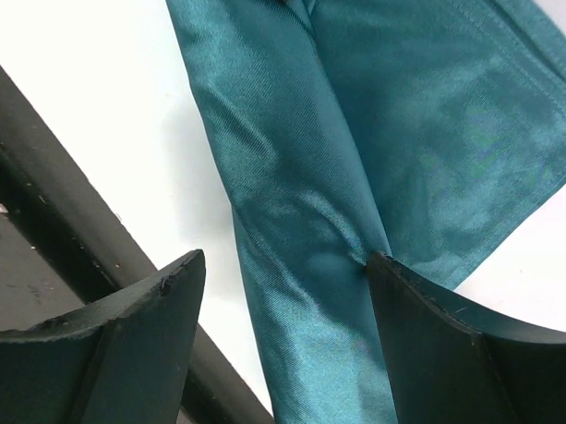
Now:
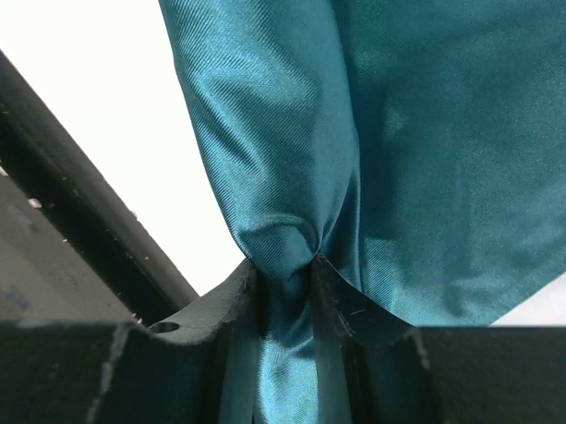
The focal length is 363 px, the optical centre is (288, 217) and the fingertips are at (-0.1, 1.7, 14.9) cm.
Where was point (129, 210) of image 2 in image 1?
[112, 212]
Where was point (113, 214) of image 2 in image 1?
[82, 221]
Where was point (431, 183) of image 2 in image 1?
[400, 180]
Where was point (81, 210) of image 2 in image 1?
[48, 217]
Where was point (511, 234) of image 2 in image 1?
[458, 221]
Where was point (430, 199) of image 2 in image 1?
[398, 194]
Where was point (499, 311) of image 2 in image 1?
[451, 287]
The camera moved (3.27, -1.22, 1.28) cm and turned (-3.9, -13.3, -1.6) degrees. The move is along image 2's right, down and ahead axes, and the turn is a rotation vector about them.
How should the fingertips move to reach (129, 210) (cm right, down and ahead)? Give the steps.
Same point in image 1: (112, 212)
Lens distortion: small
Corrected for the turn = (112, 212) rotated by (3.9, 13.3, 1.6) degrees = (207, 185)
Parallax in x = 207 - 129 = 78 px
Pixels from centre = 207 - 288 = -81 px
Depth = (focal length × move right - pixels from centre × move ahead) / parallax = (363 × 3.27 - (-81) × 1.28) / 78 = (1187.01 - (-103.68)) / 78 = 1290.69 / 78 = 16.5 cm
Right of the camera = (x - centre x) × depth / focal length = (129 - 288) × 16.5 / 363 = -7.2 cm
Down from the camera = (y - centre y) × depth / focal length = (210 - 217) × 16.5 / 363 = -0.3 cm
From the fingertips = (right, down, depth) - fingertips = (-7.2, -0.3, 16.5) - (-0.1, 1.7, 14.9) = (-7.1, -2.0, 1.6) cm
Between the fingers? no
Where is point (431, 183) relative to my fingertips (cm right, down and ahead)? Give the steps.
Same point in image 1: (400, 180)
Lens distortion: small
Corrected for the turn = (400, 180) rotated by (3.9, 13.3, 1.6) degrees = (505, 154)
Parallax in x = 505 - 431 = 74 px
Pixels from centre = 505 - 288 = 217 px
Depth = (focal length × move right - pixels from centre × move ahead) / parallax = (363 × 3.27 - 217 × 1.28) / 74 = (1187.01 - 277.76) / 74 = 909.25 / 74 = 12.3 cm
Right of the camera = (x - centre x) × depth / focal length = (431 - 288) × 12.3 / 363 = 4.8 cm
Down from the camera = (y - centre y) × depth / focal length = (183 - 217) × 12.3 / 363 = -1.2 cm
From the fingertips = (right, down, depth) - fingertips = (4.8, -1.2, 12.3) - (-0.1, 1.7, 14.9) = (4.9, -2.9, -2.6) cm
Between the fingers? no
